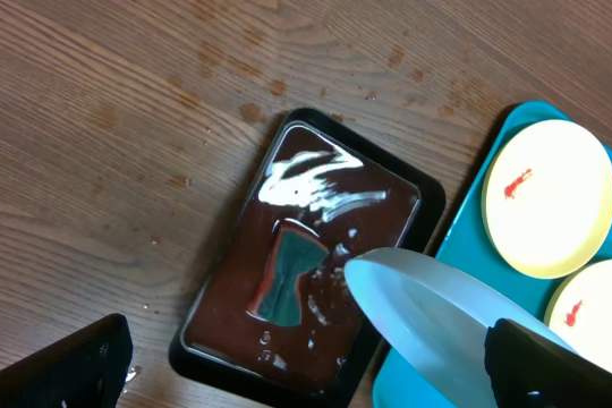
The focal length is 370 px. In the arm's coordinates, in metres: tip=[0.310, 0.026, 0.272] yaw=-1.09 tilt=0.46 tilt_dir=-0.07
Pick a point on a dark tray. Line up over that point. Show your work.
Dark tray: at (203, 370)
Spot straight below the gripper: (237, 220)
Gap right in the picture ≈ -0.035 m
Gap up in the picture ≈ -0.145 m
Picture right, in the arm's axes = (cos(yaw), sin(yaw)) = (cos(-1.09), sin(-1.09)) = (0.462, -0.887)
Picture up, in the arm's axes = (-sin(yaw), cos(yaw)) = (0.887, 0.462)
Move = gap right * picture right + gap up * picture up = -0.035 * (0.462, -0.887) + (-0.145) * (0.887, 0.462) = (-0.145, -0.036) m
Target = tip + move = (0.310, 0.026) + (-0.145, -0.036) = (0.165, -0.010) m
Distance to move = sqrt((-0.145)^2 + (-0.036)^2) = 0.149 m
Lined up before the move (within 0.02 m)? 0.149 >= 0.02, so no
